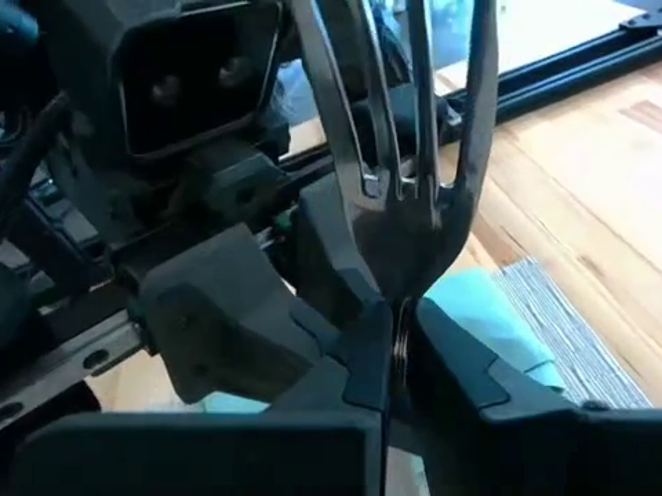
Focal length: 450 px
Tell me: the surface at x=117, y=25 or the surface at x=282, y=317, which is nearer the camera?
Looks like the surface at x=117, y=25.
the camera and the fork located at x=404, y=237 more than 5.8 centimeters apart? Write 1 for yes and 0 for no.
1
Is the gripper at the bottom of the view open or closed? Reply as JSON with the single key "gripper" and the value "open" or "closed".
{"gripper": "closed"}
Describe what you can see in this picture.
A metal fork stands upright with its tines pointing up, held between dark gripper fingers in the foreground. Behind it are black robot parts on the left and a light wooden surface with a teal cloth and a grey striped cloth on it. Black rails run across the background.
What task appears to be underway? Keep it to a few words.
Handling a fork, possibly setting a table
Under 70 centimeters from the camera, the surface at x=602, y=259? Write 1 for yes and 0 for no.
1
